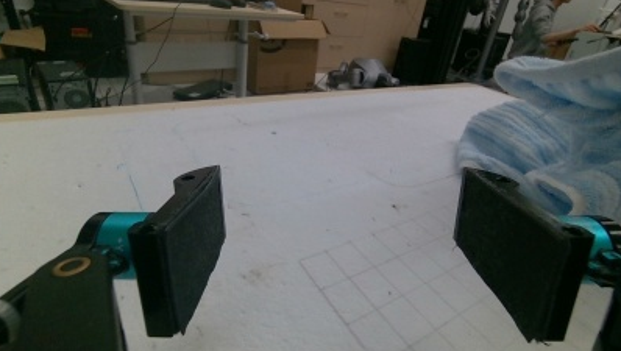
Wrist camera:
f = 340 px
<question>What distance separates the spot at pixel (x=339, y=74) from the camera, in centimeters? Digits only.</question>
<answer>272.8</answer>
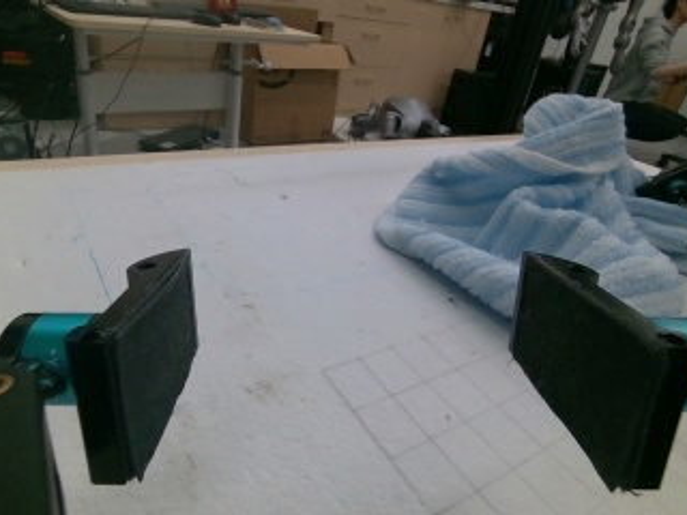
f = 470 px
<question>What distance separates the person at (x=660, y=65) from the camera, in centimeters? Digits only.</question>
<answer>298.5</answer>
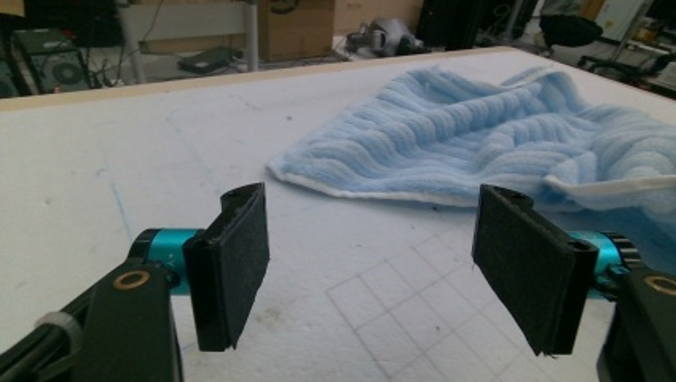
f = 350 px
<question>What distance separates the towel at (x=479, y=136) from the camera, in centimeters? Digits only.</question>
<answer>29.1</answer>
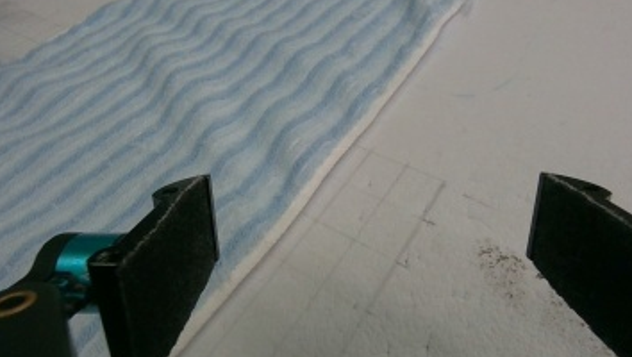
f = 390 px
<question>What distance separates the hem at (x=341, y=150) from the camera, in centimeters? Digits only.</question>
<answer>19.8</answer>
